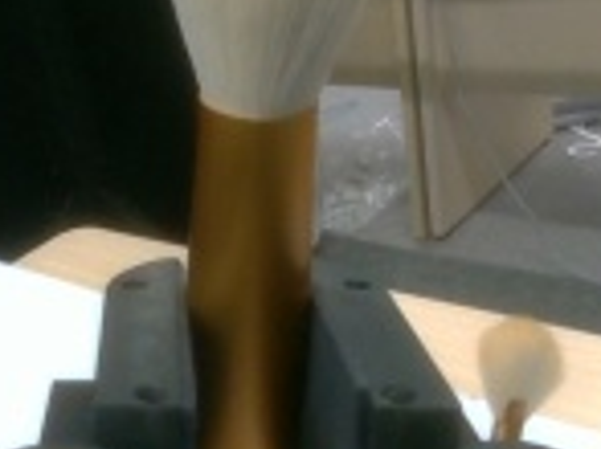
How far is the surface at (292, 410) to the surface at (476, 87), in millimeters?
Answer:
around 1743 mm
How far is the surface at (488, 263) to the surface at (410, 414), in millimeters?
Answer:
around 1838 mm
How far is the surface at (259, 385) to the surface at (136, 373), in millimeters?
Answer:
around 21 mm
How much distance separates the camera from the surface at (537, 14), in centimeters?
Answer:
around 166.9 cm
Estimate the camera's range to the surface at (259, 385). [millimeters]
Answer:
around 94 mm
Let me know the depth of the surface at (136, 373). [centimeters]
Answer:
around 7.7 cm
